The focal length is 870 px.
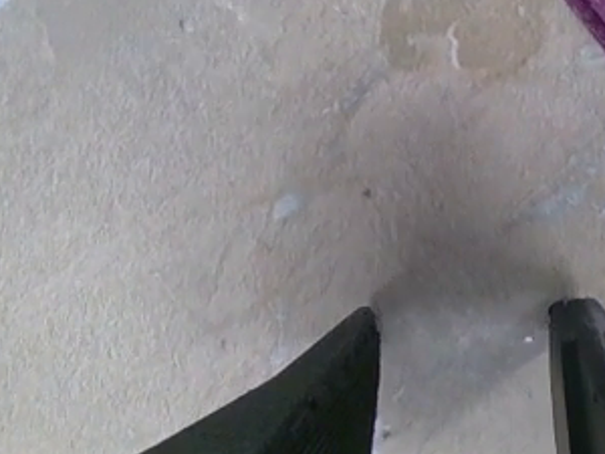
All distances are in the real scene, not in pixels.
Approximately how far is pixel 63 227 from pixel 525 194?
0.245ft

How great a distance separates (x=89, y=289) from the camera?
0.16m

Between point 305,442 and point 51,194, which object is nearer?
point 305,442

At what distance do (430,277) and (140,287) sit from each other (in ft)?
0.16

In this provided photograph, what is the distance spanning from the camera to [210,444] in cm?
9.4

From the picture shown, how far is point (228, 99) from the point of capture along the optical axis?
0.14 metres

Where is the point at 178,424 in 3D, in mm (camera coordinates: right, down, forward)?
(-21, 35, 169)

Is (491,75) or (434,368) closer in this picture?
(491,75)

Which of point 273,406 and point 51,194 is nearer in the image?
point 273,406

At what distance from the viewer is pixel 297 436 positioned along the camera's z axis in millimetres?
94

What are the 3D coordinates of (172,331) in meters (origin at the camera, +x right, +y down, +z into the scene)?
(-0.021, 0.018, 0.160)

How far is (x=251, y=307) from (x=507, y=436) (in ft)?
0.17

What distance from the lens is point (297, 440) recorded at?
0.308 ft

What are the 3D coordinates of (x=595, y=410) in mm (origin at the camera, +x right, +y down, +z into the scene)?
(35, 23, 102)

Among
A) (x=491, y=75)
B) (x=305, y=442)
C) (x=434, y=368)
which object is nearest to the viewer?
(x=305, y=442)

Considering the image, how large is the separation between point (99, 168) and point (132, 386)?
4.2 cm

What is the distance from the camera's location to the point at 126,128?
0.14 metres

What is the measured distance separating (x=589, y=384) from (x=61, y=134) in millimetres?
89

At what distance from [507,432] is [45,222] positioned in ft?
0.29

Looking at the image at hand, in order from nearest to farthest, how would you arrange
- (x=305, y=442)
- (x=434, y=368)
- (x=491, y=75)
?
(x=305, y=442)
(x=491, y=75)
(x=434, y=368)

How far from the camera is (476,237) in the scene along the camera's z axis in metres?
0.14

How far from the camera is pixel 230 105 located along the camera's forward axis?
13.9cm

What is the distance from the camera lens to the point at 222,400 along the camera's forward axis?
165mm
